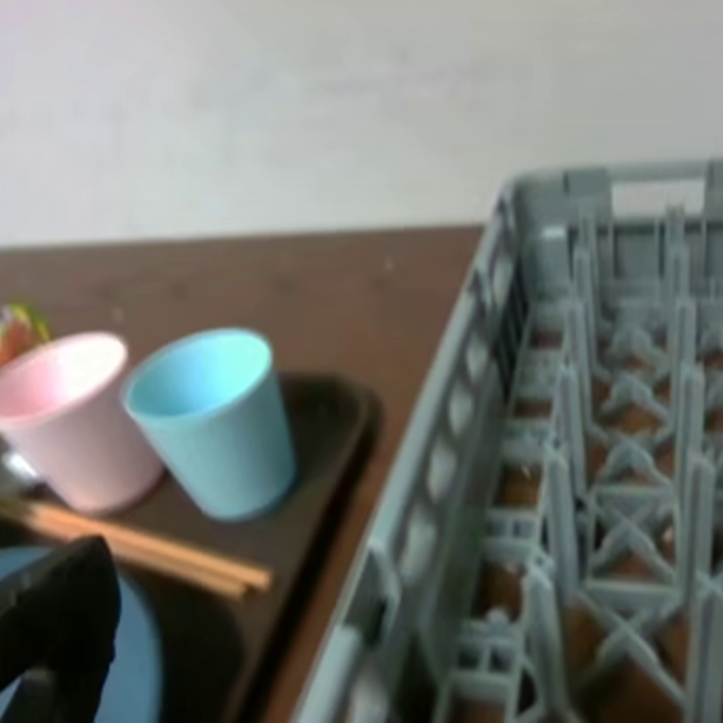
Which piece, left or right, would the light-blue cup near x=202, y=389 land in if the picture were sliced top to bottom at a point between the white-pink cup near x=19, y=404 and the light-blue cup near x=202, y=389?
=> Right
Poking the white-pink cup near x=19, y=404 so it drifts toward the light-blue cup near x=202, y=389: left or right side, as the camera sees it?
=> Left
